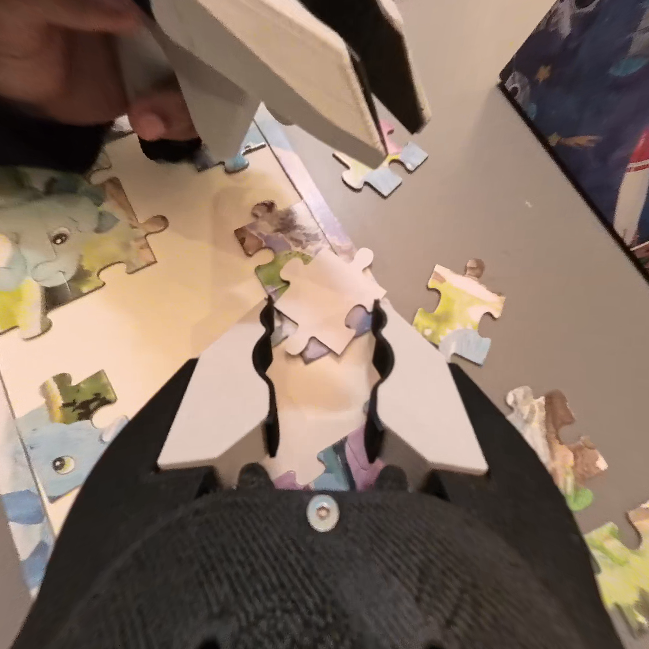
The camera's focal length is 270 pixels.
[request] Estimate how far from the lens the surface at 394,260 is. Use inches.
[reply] 6.6
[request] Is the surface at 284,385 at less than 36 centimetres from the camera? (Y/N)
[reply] Y
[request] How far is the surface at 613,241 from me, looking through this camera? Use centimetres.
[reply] 17.5
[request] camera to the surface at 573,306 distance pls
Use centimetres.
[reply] 16.5
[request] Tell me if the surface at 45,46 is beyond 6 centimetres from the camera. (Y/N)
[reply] Y
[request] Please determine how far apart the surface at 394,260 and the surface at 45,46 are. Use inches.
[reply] 6.9
